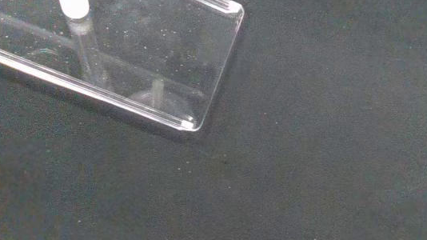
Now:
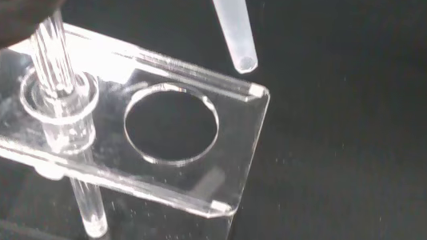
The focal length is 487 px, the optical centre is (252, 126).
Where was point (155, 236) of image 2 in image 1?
[148, 27]
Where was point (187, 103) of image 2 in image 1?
out of view
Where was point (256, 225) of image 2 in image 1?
[269, 29]
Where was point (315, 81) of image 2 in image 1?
out of view
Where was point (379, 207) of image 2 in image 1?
[415, 25]
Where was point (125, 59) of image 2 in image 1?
out of view
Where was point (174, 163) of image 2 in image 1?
out of view
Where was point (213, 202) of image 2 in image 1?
out of view
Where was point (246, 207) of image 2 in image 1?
[259, 7]
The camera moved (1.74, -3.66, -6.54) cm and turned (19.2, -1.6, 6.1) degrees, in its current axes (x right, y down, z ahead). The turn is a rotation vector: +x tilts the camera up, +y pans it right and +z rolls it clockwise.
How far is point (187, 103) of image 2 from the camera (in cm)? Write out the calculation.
Same point in image 1: out of view, so can't triangulate
Depth by eye ≈ 25.2 cm
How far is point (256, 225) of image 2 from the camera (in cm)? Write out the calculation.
Same point in image 1: (269, 29)
Lens distortion: small
Corrected for the turn = (269, 29) rotated by (-19.2, 1.6, -6.1) degrees = (281, 192)
Shift in y = 192 - 225 = -33 px
Pixels from centre = 192 - 126 = 66 px
Depth = (focal length * move down - pixels from centre * move ahead) / shift = (487 * (-3.66) - 66 * (-6.54)) / (-33) = (-1782.42 - (-431.64)) / (-33) = -1350.78 / (-33) = 40.9 cm
